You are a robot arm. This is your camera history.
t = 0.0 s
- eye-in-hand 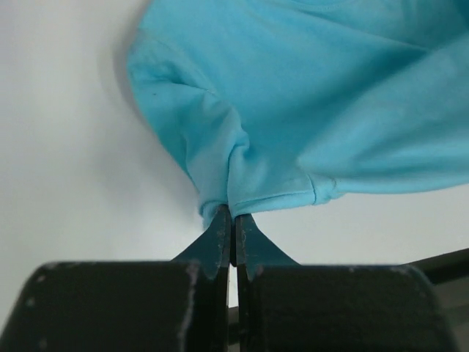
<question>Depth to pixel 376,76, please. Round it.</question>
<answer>The image puts pixel 376,76 at a depth of 25 centimetres.</answer>
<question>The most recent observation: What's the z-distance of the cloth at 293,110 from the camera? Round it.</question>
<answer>The camera depth at the cloth at 293,110 is 24 centimetres.</answer>
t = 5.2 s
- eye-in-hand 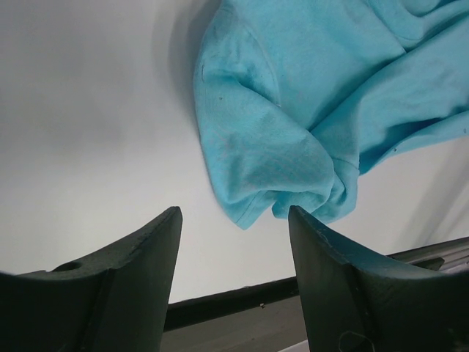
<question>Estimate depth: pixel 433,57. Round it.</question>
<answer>The camera is separated from pixel 433,57 by 25 centimetres.</answer>
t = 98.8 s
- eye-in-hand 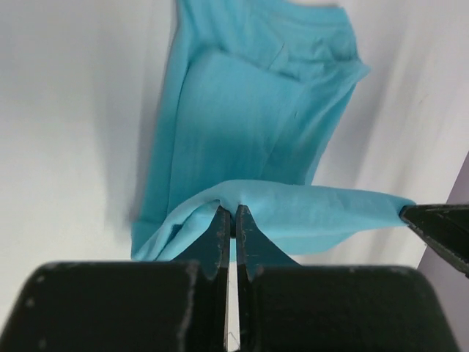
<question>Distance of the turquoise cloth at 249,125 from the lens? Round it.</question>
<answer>The depth of the turquoise cloth at 249,125 is 27 centimetres.</answer>
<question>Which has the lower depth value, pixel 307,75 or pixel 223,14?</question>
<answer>In the depth comparison of pixel 307,75 and pixel 223,14, the closer one is pixel 223,14.</answer>
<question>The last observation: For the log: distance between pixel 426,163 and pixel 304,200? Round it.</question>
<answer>The segment joining pixel 426,163 and pixel 304,200 has a length of 43 centimetres.</answer>
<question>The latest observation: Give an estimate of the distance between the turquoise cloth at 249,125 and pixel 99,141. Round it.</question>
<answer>A straight line from the turquoise cloth at 249,125 to pixel 99,141 would be 13 centimetres long.</answer>
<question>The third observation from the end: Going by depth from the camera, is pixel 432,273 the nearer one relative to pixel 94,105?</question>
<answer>no</answer>
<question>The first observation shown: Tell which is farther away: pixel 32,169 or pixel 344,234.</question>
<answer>Between pixel 32,169 and pixel 344,234, the greater distance from the camera belongs to pixel 344,234.</answer>
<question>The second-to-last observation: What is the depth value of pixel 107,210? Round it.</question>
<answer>Looking through the camera, pixel 107,210 is about 19 centimetres away.</answer>
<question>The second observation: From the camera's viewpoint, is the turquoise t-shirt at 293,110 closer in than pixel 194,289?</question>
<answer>yes</answer>
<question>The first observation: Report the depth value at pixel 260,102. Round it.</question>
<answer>Relative to the camera, pixel 260,102 sits at a depth of 24 centimetres.</answer>
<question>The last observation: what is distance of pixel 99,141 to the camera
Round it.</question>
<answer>The camera sees pixel 99,141 at a depth of 22 centimetres.</answer>
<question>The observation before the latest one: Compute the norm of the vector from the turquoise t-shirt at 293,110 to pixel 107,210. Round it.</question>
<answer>Straight-line distance, the turquoise t-shirt at 293,110 to pixel 107,210: 15 centimetres.</answer>
